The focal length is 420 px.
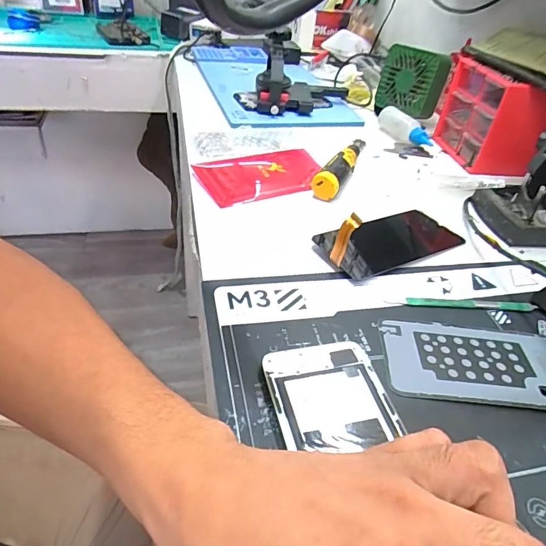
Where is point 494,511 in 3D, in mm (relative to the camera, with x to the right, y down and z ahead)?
(82, 88, 156)

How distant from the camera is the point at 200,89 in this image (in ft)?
2.314

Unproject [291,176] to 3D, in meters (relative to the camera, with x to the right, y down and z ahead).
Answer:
(0.023, -0.118, 0.514)

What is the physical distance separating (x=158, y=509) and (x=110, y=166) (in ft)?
4.608

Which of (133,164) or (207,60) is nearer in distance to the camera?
(207,60)

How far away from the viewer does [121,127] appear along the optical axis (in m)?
1.306

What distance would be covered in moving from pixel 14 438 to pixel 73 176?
1.191 m

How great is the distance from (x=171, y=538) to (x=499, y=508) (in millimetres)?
128

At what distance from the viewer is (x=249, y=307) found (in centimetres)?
33.8

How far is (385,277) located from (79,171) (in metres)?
1.317

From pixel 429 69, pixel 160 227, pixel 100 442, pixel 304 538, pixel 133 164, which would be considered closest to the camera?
pixel 304 538

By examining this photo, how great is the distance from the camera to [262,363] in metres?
0.292

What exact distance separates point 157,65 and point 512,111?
65.5 cm

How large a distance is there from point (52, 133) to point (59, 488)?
1191 millimetres

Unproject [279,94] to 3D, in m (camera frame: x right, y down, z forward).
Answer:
(0.010, -0.271, 0.639)

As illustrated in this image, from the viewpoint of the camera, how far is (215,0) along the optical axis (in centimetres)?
22.9

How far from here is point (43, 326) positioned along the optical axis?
24.5cm

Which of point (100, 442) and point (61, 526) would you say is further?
point (61, 526)

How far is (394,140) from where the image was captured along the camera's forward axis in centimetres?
64.1

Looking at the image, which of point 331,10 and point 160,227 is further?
point 160,227

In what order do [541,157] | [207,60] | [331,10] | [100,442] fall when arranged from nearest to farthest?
[100,442]
[541,157]
[207,60]
[331,10]

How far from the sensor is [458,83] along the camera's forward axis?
0.612 meters

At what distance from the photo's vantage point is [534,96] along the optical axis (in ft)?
1.641
